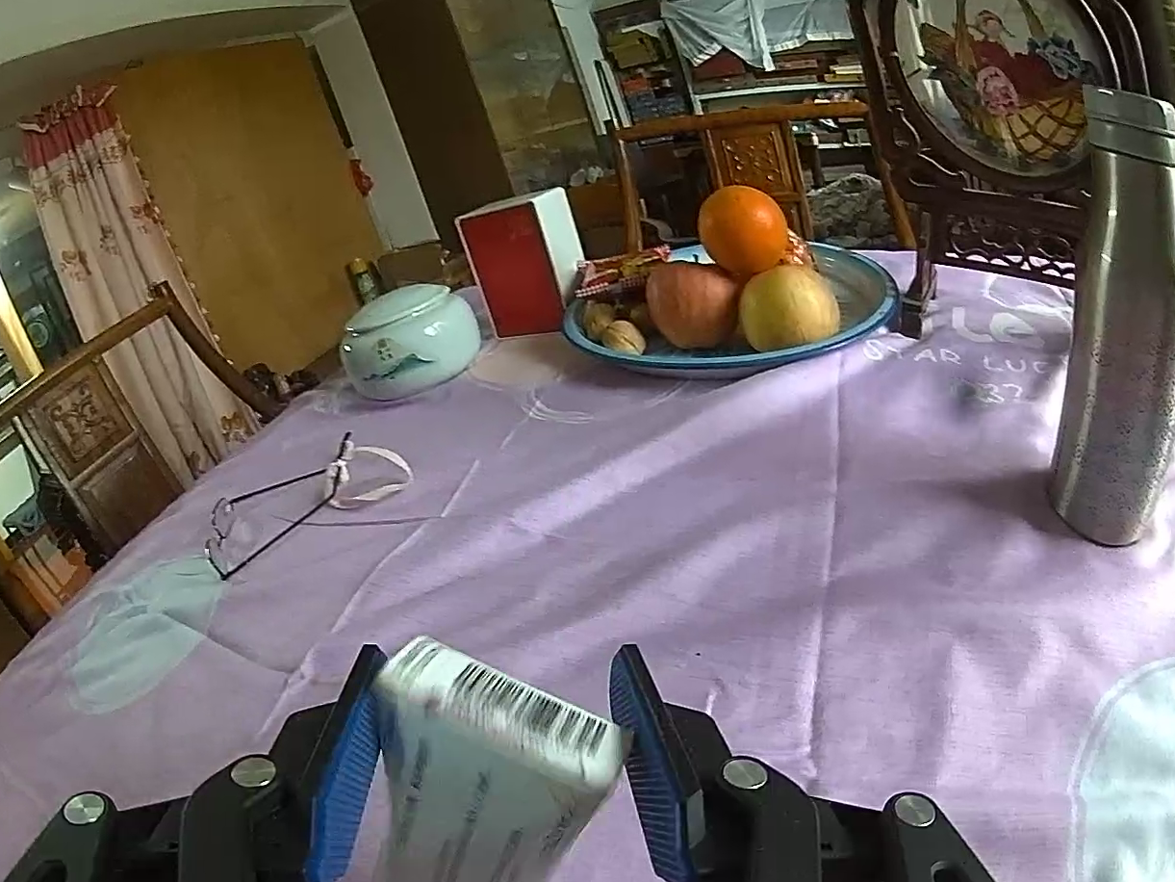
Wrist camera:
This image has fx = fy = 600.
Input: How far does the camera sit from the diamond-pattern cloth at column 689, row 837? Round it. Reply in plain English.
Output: This photo doesn't show any diamond-pattern cloth.
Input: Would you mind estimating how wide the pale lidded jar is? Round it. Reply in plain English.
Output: About 5 in across.
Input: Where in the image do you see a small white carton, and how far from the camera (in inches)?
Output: column 499, row 781, 4 in
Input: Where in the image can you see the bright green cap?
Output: I don't see the bright green cap anywhere in the frame.
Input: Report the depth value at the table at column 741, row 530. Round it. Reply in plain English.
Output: About 11 in from the camera.
